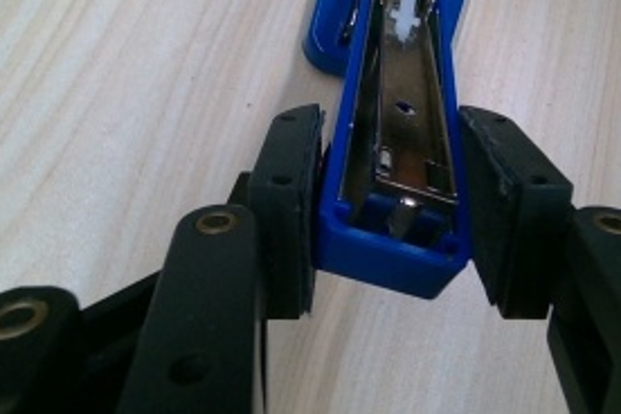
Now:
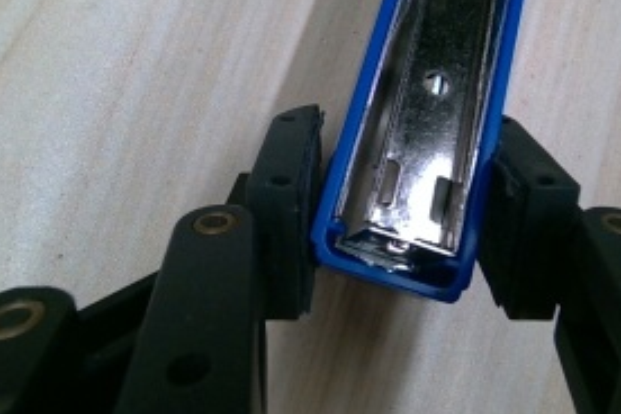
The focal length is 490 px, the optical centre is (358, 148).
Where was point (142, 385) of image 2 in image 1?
on the gripper
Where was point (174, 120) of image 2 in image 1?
[172, 215]
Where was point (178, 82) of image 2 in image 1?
[175, 185]
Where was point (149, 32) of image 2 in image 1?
[153, 149]
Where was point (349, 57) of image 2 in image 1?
hidden
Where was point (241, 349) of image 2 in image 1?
on the gripper
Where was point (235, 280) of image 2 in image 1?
on the gripper
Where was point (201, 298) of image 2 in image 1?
on the gripper
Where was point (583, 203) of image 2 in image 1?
hidden
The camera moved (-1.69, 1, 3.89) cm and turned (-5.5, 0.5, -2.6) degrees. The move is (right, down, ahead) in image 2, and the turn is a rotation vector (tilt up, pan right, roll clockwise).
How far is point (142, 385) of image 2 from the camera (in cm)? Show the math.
Same point in image 1: it moves with the camera, so can't triangulate
Depth ~ 4.6 cm
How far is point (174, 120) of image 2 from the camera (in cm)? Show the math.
Same point in image 1: (172, 215)
Lens distortion: small
With the camera's turn undone = (172, 215) rotated by (5.5, -0.5, 2.6) degrees = (167, 159)
Shift in y = 159 - 120 = 39 px
Pixels from centre = 159 - 148 = 11 px
Depth = (focal length * move down - pixels from centre * move ahead) / shift = (490 * 1 - 11 * 3.89) / 39 = (490 - 42.79) / 39 = 447.21 / 39 = 11.5 cm
